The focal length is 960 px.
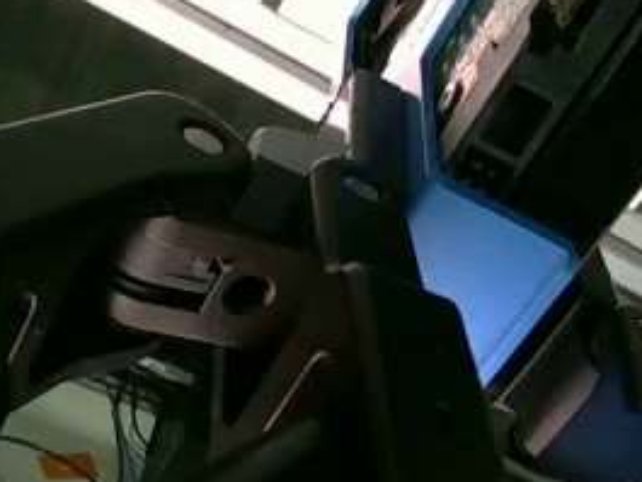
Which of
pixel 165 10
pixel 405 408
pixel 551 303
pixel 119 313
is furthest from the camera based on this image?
pixel 165 10

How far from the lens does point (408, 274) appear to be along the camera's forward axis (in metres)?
0.104

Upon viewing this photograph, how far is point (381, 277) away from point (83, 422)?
1.446m

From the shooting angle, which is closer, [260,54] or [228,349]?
[228,349]

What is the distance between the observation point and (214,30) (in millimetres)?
424

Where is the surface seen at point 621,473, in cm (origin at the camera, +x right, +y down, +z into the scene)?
(3.2, 2.5, 10.1)

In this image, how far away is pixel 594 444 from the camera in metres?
0.110

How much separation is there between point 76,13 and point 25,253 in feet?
4.200

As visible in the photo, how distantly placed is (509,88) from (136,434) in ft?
4.574

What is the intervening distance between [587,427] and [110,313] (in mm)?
58

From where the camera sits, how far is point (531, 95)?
4.75 inches

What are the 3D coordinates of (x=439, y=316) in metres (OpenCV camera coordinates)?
(0.012, 0.008, 0.095)

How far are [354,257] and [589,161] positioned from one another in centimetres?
3.9

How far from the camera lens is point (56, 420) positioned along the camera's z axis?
1.473m

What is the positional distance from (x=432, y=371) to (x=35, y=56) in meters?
1.332

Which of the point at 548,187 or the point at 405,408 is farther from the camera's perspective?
the point at 548,187

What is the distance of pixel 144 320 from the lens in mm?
111

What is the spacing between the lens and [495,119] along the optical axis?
0.406 ft

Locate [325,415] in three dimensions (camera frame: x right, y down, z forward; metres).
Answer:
(0.001, 0.016, 0.087)

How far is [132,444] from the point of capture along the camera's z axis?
57.61 inches

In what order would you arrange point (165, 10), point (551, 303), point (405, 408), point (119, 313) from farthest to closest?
point (165, 10)
point (551, 303)
point (119, 313)
point (405, 408)

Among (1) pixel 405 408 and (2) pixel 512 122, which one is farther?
(2) pixel 512 122

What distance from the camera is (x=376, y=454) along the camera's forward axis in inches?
3.05
